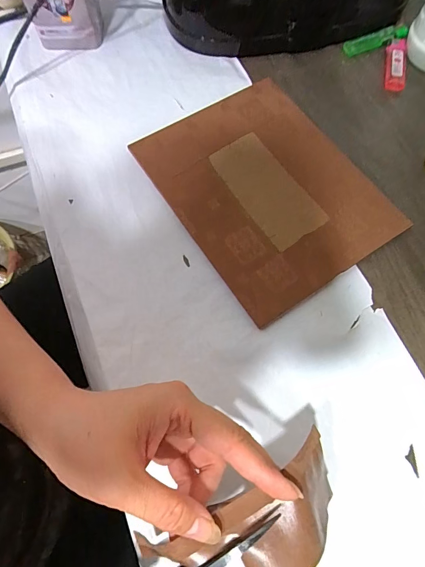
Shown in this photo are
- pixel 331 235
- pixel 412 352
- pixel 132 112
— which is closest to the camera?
pixel 412 352

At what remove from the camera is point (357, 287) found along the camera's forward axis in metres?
0.33

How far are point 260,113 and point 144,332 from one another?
26.7 cm

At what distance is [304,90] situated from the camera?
407mm

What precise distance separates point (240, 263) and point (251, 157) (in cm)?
12.4

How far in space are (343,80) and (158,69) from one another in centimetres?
21.6

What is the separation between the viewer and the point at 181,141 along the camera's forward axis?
14.65 inches

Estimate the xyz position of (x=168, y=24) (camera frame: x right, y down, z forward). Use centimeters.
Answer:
(-5.4, -31.8, 43.6)

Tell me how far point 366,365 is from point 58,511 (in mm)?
339

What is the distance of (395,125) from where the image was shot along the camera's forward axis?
39.6 centimetres

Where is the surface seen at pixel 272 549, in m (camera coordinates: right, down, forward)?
(0.033, 0.147, 0.196)

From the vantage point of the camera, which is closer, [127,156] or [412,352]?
[412,352]

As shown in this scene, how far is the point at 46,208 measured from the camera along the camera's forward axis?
0.36 metres

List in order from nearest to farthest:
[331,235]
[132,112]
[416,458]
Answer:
[416,458] < [331,235] < [132,112]

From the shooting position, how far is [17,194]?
851 mm

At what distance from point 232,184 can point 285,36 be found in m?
0.21

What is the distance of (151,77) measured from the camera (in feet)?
1.35

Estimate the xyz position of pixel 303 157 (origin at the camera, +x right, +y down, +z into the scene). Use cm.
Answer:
(9.5, -13.0, 36.7)

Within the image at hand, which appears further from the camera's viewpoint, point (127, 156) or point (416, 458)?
point (127, 156)

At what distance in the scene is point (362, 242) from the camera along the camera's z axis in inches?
13.34

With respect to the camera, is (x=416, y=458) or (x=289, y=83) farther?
(x=289, y=83)

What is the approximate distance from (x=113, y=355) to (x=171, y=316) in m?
0.06

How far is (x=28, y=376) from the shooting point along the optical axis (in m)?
0.22
